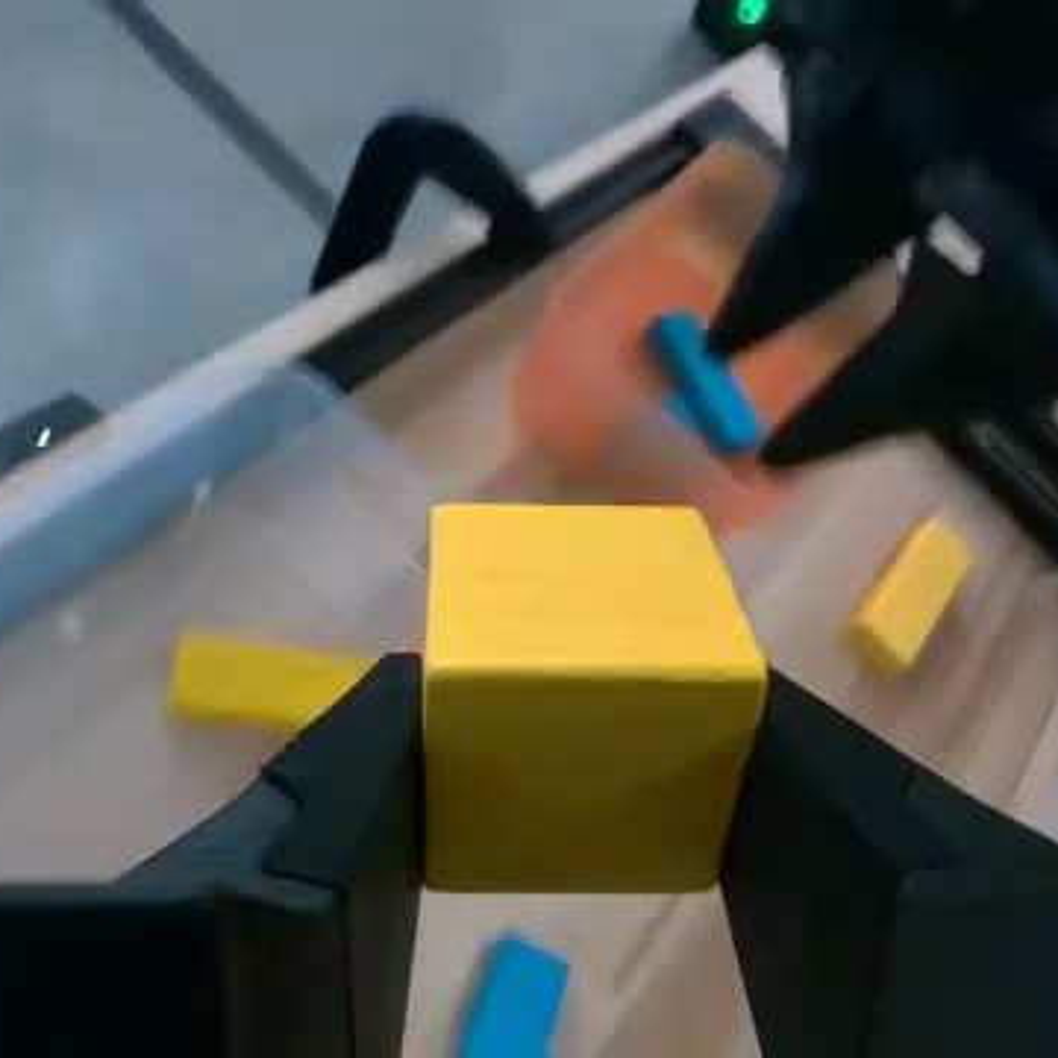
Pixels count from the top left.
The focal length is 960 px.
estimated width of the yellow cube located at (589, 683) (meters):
0.030
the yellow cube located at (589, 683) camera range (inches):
3.3
